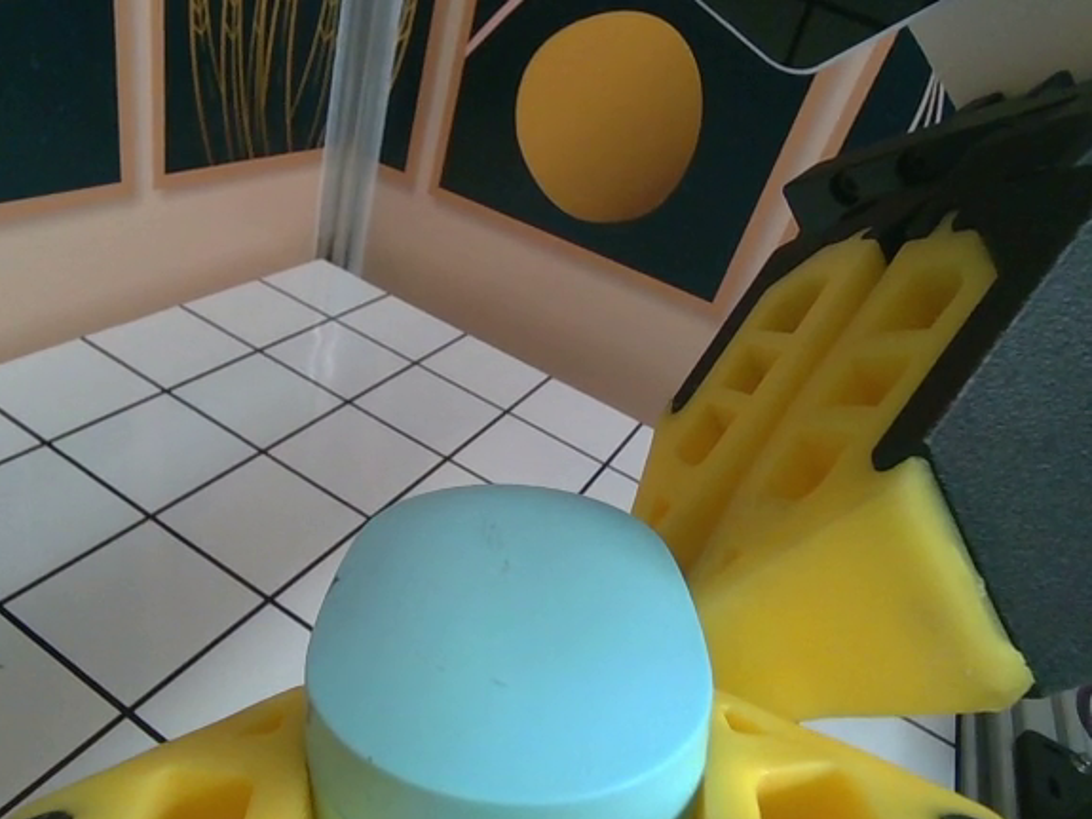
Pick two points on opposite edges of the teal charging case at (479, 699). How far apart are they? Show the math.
Actual span ≈ 3.5 cm
Opposite edges: (308, 699), (711, 699)
Apparent span = 711 - 308 = 403 px
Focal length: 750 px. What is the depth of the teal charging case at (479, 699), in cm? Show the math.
Distance = focal length × actual span / apparent span = 750 × 3.5 / 403 = 6.5 cm
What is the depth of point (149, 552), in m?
0.45
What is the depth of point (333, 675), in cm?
6.7
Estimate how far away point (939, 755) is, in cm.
47.3
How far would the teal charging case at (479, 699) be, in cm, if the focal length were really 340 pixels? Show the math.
Distance = focal length × actual span / apparent span = 340 × 3.5 / 403 = 3.0 cm
